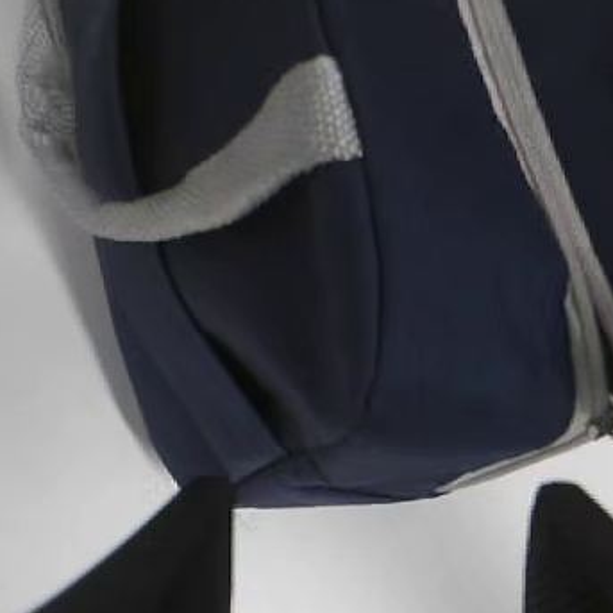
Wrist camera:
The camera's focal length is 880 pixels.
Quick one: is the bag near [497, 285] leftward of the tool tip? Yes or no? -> no
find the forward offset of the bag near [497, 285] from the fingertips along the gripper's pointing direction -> roughly 7.8 centimeters
